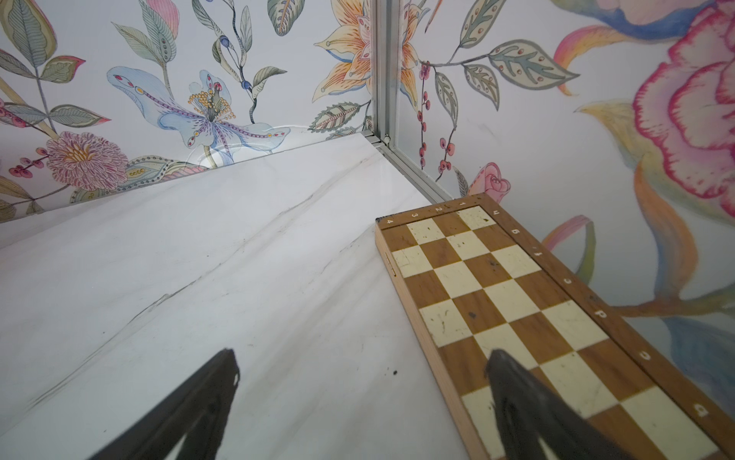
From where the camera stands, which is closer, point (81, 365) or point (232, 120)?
point (81, 365)

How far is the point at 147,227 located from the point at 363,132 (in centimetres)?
37.8

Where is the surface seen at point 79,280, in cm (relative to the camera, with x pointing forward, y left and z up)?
(25.3, 27.6, -5.6)

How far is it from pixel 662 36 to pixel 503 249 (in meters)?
0.160

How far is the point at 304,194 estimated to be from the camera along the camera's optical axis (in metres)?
0.339

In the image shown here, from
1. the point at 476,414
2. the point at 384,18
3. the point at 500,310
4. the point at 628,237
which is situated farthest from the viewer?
the point at 384,18

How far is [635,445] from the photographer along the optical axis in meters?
0.122

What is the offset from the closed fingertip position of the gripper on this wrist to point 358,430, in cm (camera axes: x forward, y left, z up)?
(6.1, 0.1, -6.9)

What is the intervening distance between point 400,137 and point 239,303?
0.392 m

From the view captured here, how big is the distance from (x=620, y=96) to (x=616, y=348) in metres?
0.166

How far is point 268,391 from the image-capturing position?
17.4 centimetres

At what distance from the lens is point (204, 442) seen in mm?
80

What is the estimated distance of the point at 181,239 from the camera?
0.949 ft

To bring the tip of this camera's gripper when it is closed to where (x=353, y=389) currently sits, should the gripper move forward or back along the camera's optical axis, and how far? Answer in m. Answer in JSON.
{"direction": "forward", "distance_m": 0.078}

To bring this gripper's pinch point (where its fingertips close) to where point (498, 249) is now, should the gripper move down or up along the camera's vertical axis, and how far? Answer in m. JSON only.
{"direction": "up", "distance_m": 0.028}

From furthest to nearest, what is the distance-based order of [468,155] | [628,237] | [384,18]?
[384,18], [468,155], [628,237]

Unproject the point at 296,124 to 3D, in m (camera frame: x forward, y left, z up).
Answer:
(0.468, 0.113, 0.162)

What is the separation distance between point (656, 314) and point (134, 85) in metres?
0.618

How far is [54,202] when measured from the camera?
0.382m

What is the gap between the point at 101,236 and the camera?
11.76 inches

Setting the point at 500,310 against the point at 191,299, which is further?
the point at 191,299

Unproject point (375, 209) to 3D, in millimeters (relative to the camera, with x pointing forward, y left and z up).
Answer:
(309, -20, 13)

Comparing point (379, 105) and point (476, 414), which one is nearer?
point (476, 414)

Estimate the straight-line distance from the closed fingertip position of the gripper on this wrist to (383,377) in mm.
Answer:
98

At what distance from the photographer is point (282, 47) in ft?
1.301

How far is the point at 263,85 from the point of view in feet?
1.366

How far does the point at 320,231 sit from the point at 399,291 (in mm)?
113
